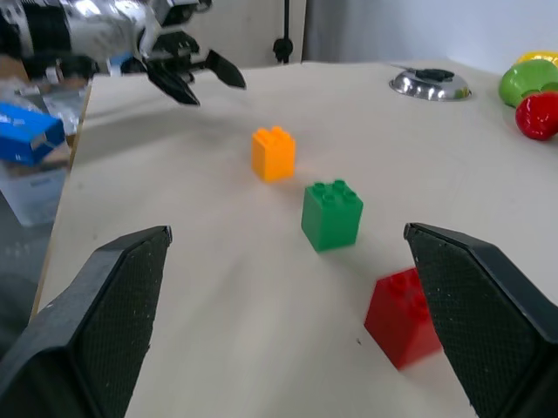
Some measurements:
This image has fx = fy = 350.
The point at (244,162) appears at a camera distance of 14.0 inches.
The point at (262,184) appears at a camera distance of 12.6 inches.
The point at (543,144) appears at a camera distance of 16.4 inches.
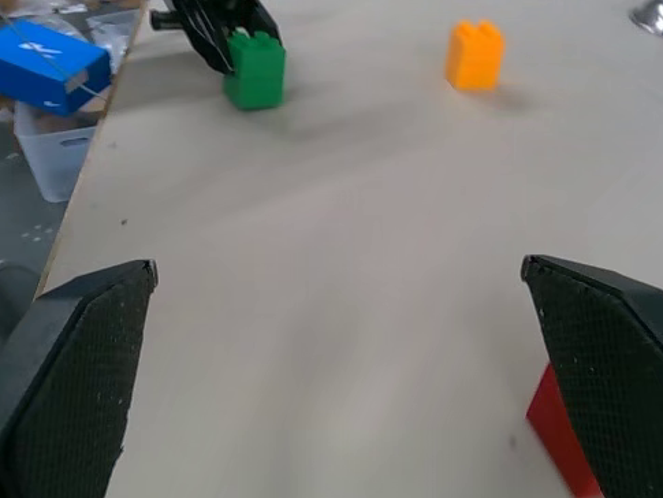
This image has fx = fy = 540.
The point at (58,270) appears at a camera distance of 9.3 inches.
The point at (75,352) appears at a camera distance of 2.7 inches.
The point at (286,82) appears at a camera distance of 15.7 inches.
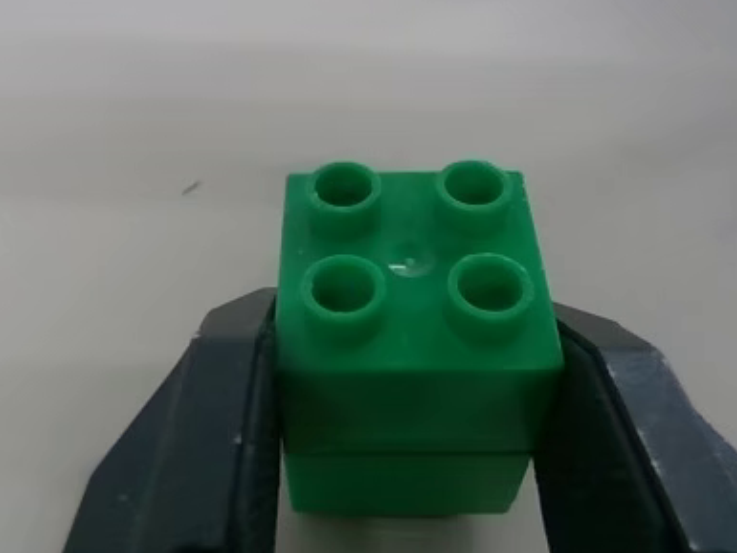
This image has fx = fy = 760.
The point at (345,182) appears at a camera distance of 3.8 inches.
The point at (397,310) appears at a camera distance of 3.3 inches.
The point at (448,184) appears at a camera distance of 3.7 inches.
